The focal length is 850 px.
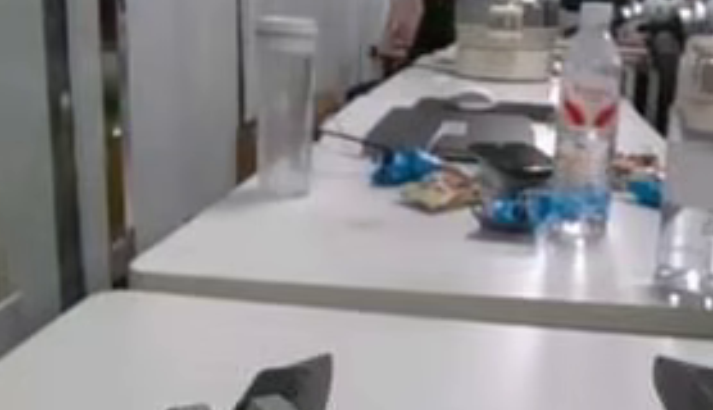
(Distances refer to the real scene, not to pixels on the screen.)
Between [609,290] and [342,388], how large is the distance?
0.27m

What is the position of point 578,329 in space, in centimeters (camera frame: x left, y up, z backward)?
(-17.6, -9.8, -65.9)

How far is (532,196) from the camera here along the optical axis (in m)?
0.90

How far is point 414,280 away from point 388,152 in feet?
1.30

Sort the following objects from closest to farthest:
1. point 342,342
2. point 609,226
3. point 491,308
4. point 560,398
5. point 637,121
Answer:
point 560,398 → point 342,342 → point 491,308 → point 609,226 → point 637,121

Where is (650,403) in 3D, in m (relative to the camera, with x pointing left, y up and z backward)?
(-0.177, -0.119, -0.496)

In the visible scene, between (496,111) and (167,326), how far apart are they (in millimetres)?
1127

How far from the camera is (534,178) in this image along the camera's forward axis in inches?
38.25

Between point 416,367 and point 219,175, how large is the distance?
8.722ft

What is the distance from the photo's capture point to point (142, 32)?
240.7cm

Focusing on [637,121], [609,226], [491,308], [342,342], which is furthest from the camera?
[637,121]

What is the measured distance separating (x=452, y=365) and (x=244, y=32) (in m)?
2.81

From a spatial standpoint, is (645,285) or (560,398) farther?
(645,285)

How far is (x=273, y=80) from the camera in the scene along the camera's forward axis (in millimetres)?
939

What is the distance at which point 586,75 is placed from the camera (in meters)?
0.81

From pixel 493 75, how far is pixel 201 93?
43.01 inches

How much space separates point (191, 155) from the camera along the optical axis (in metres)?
2.84

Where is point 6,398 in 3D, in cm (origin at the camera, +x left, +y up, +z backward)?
(19.7, -10.9, -50.6)

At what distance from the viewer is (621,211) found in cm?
92.8

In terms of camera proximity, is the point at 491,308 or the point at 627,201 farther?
the point at 627,201

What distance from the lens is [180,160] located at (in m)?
2.77

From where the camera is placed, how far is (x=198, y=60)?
2815 millimetres

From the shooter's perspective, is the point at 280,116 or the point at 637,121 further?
the point at 637,121
